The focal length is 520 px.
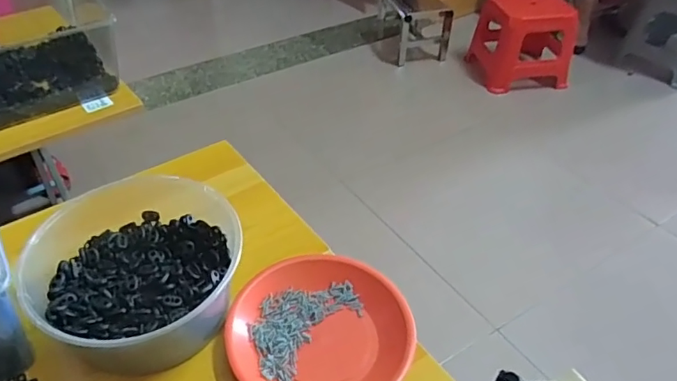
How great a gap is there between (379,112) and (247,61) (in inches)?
24.14

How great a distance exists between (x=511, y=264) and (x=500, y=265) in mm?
34

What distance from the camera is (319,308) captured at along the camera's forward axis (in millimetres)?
590

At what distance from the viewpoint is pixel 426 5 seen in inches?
94.49

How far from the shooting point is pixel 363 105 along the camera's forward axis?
2154mm

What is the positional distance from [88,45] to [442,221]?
3.811 ft

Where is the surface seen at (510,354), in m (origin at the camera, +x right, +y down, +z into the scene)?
(0.377, 0.364, 1.178)

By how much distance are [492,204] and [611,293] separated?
1.296 feet

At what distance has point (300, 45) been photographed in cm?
232.5

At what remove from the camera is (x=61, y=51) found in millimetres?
1050

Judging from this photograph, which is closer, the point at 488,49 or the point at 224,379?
the point at 224,379

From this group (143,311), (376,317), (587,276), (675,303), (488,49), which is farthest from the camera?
(488,49)

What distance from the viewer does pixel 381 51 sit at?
233.7 centimetres

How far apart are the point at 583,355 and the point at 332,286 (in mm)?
1081

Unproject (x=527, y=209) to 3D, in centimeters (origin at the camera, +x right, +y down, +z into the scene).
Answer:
(53.5, 5.4, 151.9)

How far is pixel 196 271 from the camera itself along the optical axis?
56.4 cm

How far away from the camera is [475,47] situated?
2112mm

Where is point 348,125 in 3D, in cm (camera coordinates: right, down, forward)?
(3.7, -26.7, 211.4)

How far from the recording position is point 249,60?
221.8 centimetres

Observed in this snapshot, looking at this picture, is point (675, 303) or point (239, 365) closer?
point (239, 365)

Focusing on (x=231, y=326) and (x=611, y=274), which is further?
(x=611, y=274)

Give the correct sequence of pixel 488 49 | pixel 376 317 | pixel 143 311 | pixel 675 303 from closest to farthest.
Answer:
pixel 143 311, pixel 376 317, pixel 675 303, pixel 488 49

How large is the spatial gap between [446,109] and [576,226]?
86.4 centimetres
